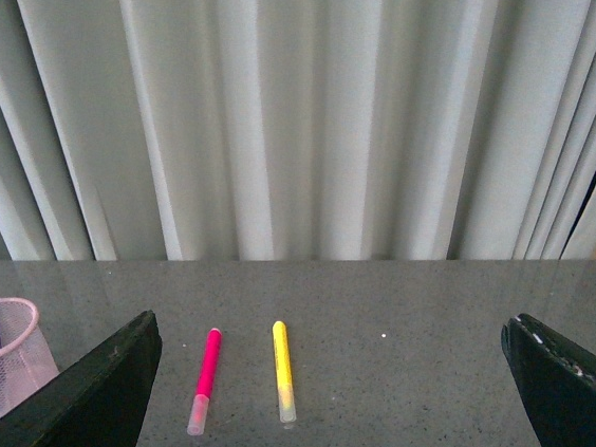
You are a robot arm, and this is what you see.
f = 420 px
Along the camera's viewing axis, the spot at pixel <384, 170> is 65 centimeters out.
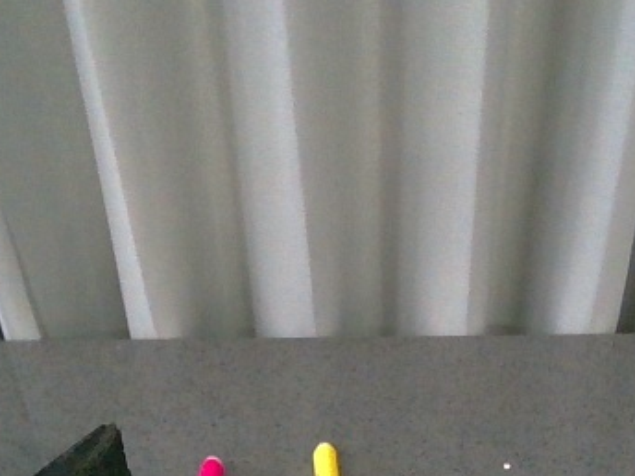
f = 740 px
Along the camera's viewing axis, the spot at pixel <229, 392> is 60 centimeters out.
